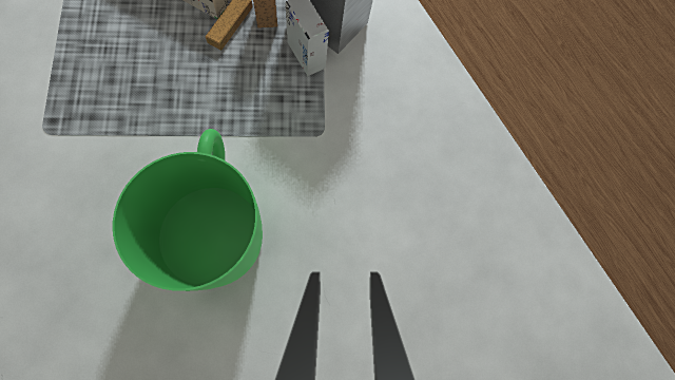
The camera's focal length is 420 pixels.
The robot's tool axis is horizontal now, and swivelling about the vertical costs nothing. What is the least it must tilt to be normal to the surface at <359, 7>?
0 degrees

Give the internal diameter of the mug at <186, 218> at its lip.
8.6 centimeters

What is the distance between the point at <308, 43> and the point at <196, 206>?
15.8 centimeters

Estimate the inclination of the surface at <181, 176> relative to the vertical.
3 degrees

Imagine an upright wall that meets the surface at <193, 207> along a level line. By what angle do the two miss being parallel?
90 degrees

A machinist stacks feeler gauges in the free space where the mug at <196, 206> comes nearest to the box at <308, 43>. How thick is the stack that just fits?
10.1 centimeters

